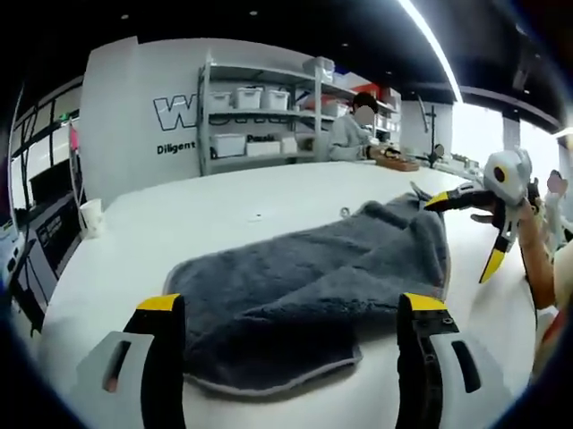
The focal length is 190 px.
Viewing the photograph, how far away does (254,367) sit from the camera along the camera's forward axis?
0.109m

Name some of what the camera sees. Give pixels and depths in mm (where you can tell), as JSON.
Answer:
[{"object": "grey towel", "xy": [295, 286]}, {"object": "white table", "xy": [179, 214], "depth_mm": 413}, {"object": "paper cup", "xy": [90, 214]}, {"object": "person", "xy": [354, 134], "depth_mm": 1434}]

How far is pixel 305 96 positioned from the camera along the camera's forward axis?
282.9 centimetres

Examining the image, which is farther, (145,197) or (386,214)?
(145,197)

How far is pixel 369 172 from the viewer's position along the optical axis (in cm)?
95.1

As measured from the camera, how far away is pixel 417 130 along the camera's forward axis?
451.5cm

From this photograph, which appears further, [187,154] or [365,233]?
[187,154]

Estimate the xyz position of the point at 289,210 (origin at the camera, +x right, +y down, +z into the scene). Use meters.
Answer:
(-0.001, -0.008, 0.437)

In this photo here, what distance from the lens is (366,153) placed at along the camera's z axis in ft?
4.364

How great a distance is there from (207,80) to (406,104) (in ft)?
19.623

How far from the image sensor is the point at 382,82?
12.134ft

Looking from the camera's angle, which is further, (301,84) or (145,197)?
(301,84)

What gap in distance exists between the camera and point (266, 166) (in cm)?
280.8

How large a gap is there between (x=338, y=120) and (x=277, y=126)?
1.560 m

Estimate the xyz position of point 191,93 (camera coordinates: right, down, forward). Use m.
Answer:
(-1.291, -1.575, 1.861)

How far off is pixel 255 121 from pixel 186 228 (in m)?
2.607

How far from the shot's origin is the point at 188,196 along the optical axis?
1.833ft
